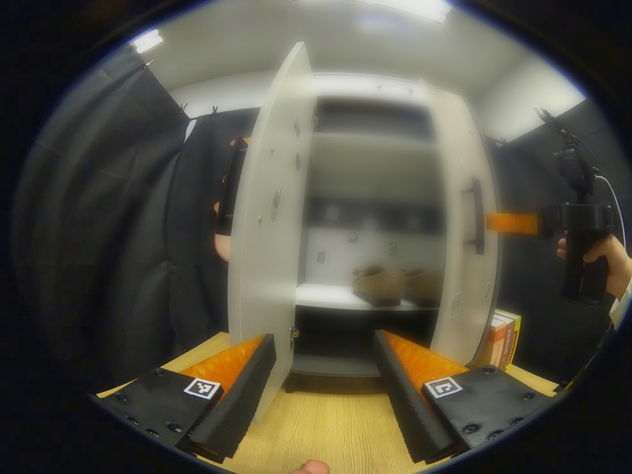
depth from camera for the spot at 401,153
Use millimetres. About 543 mm.
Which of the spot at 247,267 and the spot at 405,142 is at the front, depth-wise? Should be the spot at 247,267.
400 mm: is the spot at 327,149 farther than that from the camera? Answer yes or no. yes
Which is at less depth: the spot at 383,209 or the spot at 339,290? It looks like the spot at 339,290 is nearer.
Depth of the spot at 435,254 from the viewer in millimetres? It's roughly 713 mm from the lens.
